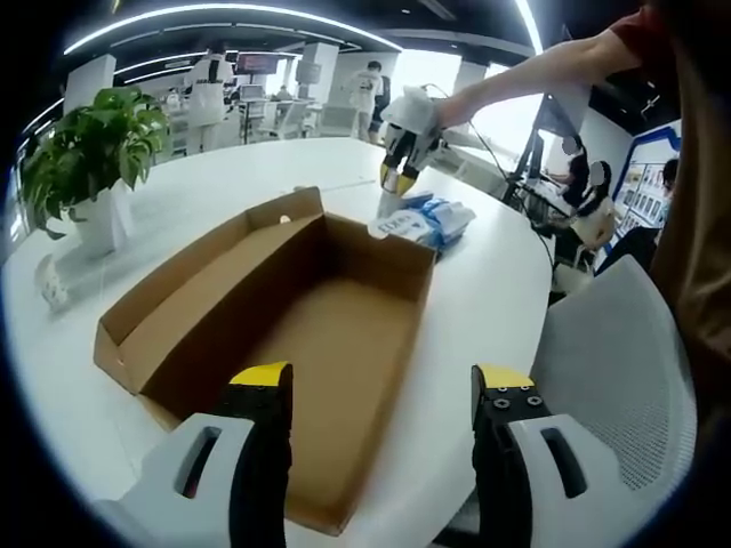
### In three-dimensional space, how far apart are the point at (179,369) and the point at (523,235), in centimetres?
Approximately 84.4 cm.

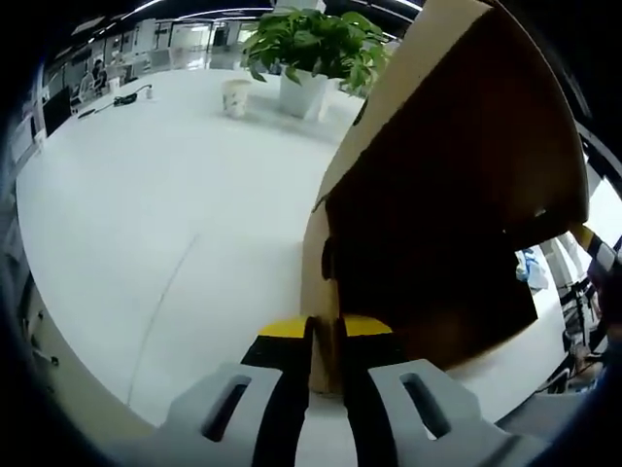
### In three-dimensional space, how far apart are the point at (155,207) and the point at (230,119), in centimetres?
Approximately 28.6 cm.

